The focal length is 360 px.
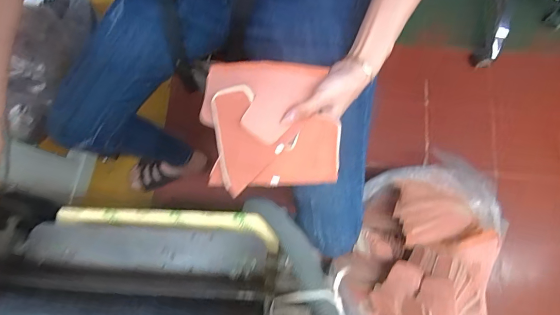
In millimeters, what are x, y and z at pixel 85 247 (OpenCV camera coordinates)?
(-247, 113, 456)

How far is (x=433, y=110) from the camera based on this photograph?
108.1 centimetres

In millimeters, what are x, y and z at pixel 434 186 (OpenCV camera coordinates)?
(342, 64, 797)

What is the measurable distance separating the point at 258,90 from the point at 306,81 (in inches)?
2.45

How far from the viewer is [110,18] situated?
0.543 m

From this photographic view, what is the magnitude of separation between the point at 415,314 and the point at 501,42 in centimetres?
81.0

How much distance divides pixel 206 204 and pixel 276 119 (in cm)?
66.8

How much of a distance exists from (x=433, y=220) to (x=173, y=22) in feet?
2.125

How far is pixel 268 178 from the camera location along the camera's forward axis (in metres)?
0.438

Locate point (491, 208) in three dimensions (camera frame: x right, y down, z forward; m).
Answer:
(0.449, 0.109, 0.764)

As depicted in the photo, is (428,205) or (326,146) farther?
(428,205)

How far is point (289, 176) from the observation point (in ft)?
1.444

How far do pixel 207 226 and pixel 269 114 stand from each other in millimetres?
203

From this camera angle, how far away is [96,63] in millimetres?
571

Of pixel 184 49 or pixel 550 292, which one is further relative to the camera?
pixel 550 292

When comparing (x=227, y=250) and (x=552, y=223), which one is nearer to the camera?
(x=227, y=250)

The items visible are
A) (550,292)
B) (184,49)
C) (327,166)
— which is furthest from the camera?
(550,292)

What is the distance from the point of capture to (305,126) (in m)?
0.445

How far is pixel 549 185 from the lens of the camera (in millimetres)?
1047

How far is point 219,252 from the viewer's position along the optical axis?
1.465ft

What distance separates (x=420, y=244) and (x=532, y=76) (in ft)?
2.644

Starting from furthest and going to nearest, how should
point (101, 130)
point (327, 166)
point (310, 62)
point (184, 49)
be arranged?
point (101, 130)
point (184, 49)
point (310, 62)
point (327, 166)

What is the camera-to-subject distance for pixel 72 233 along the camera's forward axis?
18.38 inches
